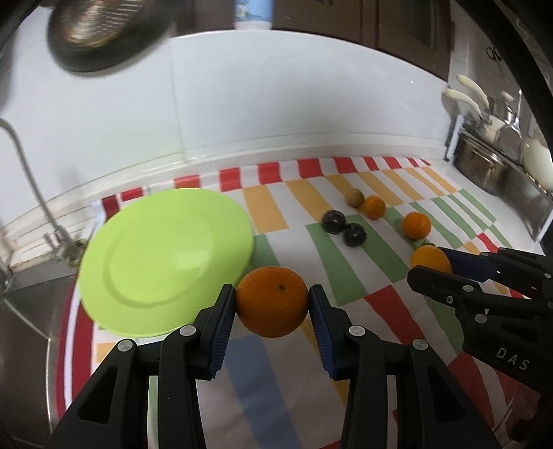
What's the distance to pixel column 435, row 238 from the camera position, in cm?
25.1 centimeters

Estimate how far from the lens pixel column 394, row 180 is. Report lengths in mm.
368 millimeters

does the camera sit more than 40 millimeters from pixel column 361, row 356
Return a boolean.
true

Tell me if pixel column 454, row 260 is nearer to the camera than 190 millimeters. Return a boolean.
true

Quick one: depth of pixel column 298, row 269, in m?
0.215 meters

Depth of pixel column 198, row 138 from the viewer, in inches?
11.9 inches

